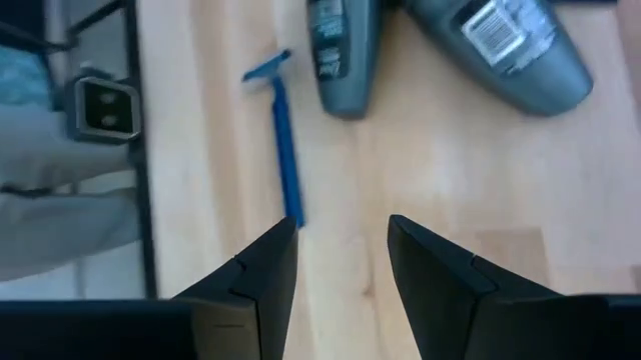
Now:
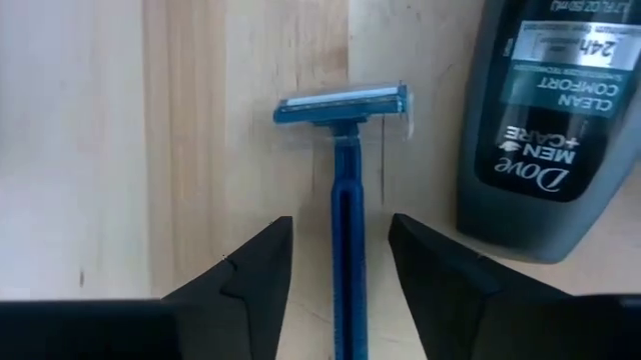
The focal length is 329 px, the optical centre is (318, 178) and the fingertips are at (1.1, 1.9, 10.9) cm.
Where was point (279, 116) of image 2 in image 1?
[245, 79]
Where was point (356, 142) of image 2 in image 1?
[277, 79]
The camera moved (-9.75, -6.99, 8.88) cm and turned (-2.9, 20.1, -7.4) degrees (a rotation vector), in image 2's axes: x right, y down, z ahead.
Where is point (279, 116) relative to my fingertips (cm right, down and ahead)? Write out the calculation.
Same point in image 1: (245, 79)
Lens distortion: small
Corrected for the turn = (245, 79) rotated by (2.9, -20.1, 7.4) degrees = (123, 25)
Parallax in x = 123 - 279 = -156 px
Pixels from centre = 123 - 318 = -195 px
Depth = (focal length * move right - pixels from centre * move ahead) / parallax = (329 * (-9.75) - (-195) * 8.88) / (-156) = (-3207.75 - (-1731.6)) / (-156) = -1476.15 / (-156) = 9.5 cm
Right of the camera = (x - centre x) * depth / focal length = (279 - 318) * 9.5 / 329 = -1.1 cm
Down from the camera = (y - centre y) * depth / focal length = (116 - 178) * 9.5 / 329 = -1.8 cm
Offset = (right, down, depth) - fingertips = (-1.1, -1.8, 9.5) - (1.1, 1.9, 10.9) = (-2.2, -3.7, -1.4) cm
If I closed now, would that point be between the fingertips? no
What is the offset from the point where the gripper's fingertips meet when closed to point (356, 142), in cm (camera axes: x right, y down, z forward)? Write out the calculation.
Same point in image 1: (277, 79)
Lens distortion: small
Corrected for the turn = (277, 79) rotated by (2.9, -20.1, 7.4) degrees = (164, 35)
Parallax in x = 164 - 356 = -192 px
Pixels from centre = 164 - 318 = -154 px
Depth = (focal length * move right - pixels from centre * move ahead) / parallax = (329 * (-9.75) - (-154) * 8.88) / (-192) = (-3207.75 - (-1367.52)) / (-192) = -1840.23 / (-192) = 9.6 cm
Right of the camera = (x - centre x) * depth / focal length = (356 - 318) * 9.6 / 329 = 1.1 cm
Down from the camera = (y - centre y) * depth / focal length = (142 - 178) * 9.6 / 329 = -1.1 cm
Offset = (right, down, depth) - fingertips = (1.1, -1.1, 9.6) - (1.1, 1.9, 10.9) = (0.0, -3.0, -1.3) cm
If I closed now, would that point be between the fingertips? no
